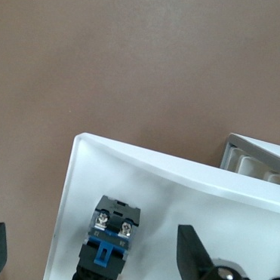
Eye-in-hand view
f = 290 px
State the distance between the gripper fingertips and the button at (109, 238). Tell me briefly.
My estimate: 2.2 cm.
